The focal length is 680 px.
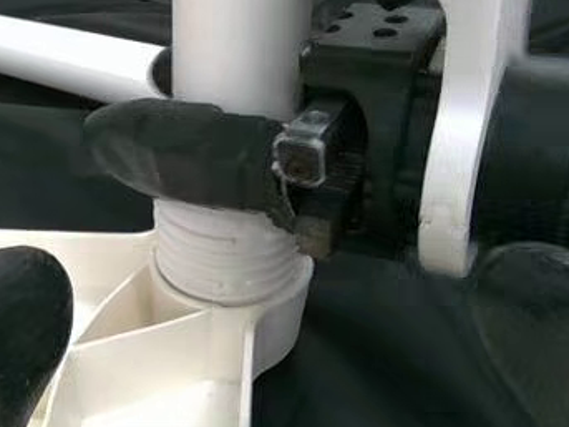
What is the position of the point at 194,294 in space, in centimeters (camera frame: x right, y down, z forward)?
(-2.6, 2.4, 19.4)

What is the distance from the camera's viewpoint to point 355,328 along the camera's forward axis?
0.774 ft

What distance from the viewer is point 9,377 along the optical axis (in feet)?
0.244

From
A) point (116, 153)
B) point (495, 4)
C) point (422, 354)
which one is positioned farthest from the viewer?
point (422, 354)

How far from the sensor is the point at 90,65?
1.039 feet

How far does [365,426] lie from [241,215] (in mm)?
80

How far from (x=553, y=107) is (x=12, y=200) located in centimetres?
21.0

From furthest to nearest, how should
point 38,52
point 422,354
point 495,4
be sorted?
point 38,52 → point 422,354 → point 495,4

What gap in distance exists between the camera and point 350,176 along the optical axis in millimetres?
157

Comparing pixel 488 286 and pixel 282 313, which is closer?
pixel 488 286

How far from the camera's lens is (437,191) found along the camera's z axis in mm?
143

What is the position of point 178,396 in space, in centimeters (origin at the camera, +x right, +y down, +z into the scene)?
(-3.1, 5.2, 19.0)

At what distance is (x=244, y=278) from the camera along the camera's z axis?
0.621 feet

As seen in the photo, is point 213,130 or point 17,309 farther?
point 213,130

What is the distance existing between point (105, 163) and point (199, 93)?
32mm

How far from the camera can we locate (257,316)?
196 millimetres

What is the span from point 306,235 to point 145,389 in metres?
0.069

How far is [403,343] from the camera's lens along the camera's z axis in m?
0.233

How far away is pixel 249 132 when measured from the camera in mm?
156

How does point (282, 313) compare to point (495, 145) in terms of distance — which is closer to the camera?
point (495, 145)

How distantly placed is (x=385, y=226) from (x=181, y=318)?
0.071m

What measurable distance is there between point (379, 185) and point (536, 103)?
0.119 ft

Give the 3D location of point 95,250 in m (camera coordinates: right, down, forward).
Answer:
(-0.058, 0.011, 0.202)
